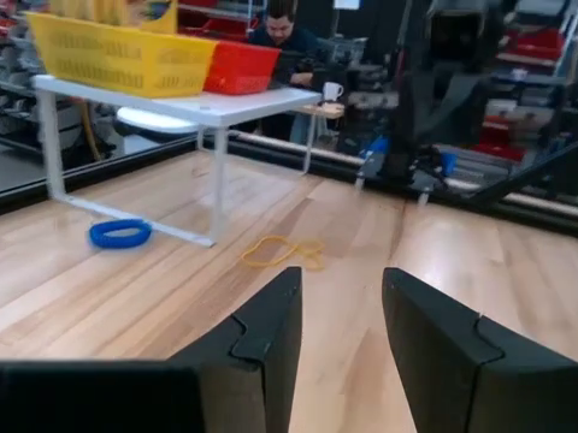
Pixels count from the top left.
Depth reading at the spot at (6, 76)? 262.7 centimeters
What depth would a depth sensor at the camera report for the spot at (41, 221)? 41.5 centimeters
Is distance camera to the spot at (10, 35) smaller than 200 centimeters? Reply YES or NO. NO
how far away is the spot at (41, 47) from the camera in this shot 39.1 centimeters
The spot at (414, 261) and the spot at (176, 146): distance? 45.1 centimeters
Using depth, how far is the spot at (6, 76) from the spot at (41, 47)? 285.0 centimeters
